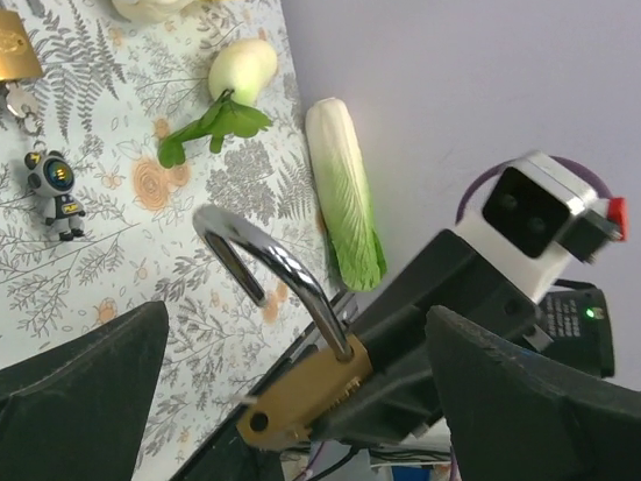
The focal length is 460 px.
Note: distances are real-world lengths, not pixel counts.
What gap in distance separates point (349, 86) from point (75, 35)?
451 mm

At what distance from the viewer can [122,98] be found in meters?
0.367

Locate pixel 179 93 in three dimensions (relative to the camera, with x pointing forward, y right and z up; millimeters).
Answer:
(435, -135, 140)

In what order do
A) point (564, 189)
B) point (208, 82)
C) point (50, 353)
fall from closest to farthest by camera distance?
point (50, 353) < point (564, 189) < point (208, 82)

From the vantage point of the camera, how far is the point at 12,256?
0.266 m

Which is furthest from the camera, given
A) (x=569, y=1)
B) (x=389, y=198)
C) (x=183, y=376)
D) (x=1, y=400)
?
(x=389, y=198)

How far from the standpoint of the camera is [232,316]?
47.2 cm

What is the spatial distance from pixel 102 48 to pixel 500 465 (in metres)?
0.388

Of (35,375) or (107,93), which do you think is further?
(107,93)

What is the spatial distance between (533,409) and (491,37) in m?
0.660

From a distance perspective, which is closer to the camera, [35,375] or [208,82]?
[35,375]

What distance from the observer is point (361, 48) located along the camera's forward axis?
69.3 centimetres

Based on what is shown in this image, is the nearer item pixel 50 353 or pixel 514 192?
pixel 50 353

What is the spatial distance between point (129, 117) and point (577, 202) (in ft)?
1.076

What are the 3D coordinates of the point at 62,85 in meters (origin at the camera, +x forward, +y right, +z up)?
(0.315, -0.182, 0.109)

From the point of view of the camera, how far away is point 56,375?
0.083m

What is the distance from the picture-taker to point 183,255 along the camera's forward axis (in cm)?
41.2

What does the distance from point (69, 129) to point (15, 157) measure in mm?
49

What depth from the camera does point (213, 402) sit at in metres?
0.426

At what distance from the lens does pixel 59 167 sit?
0.282 metres

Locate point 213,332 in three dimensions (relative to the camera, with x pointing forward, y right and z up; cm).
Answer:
(43.9, -10.5, -9.0)

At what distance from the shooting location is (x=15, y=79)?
0.886 feet

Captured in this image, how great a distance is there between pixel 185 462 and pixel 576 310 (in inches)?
12.92
